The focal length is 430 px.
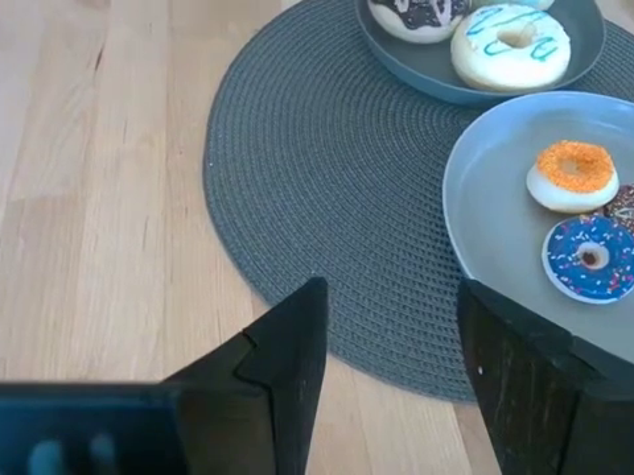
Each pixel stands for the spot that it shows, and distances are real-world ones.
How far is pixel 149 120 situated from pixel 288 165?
0.105 metres

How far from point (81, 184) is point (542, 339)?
0.285 meters

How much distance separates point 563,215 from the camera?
25.0cm

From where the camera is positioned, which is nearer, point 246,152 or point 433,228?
point 433,228

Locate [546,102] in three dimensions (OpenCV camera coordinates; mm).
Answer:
(154, -91, 274)

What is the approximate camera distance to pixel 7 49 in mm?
348

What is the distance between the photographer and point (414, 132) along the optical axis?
0.954 ft

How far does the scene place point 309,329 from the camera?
0.264 feet

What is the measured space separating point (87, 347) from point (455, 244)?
0.196m

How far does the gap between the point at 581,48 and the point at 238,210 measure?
0.927 ft

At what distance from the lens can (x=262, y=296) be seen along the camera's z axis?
0.779 ft

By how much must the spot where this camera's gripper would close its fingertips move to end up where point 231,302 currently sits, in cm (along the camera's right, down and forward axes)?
(-6.6, 1.7, 12.9)

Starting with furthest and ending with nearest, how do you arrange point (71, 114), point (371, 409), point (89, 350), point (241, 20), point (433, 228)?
point (241, 20), point (71, 114), point (433, 228), point (89, 350), point (371, 409)

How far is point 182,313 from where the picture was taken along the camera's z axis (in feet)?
0.773

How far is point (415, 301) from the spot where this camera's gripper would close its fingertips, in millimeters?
129

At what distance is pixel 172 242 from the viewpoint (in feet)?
0.845

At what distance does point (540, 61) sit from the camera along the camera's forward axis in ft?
0.905

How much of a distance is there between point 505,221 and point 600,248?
0.176 feet

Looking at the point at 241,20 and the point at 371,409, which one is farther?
the point at 241,20

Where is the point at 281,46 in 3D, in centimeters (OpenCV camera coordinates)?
(-2.7, -15.0, 33.9)

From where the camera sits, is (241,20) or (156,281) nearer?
(156,281)

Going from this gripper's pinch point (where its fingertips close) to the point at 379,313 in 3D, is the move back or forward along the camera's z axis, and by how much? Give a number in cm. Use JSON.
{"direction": "forward", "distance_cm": 12.1}

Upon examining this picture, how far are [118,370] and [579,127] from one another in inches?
12.53

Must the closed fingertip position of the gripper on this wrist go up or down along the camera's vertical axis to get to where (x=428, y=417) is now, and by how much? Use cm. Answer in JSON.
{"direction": "down", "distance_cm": 6.9}

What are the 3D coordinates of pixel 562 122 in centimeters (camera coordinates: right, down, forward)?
(16.9, -8.0, 28.0)

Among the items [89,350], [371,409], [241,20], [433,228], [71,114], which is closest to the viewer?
[371,409]

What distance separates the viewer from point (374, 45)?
12.05 inches
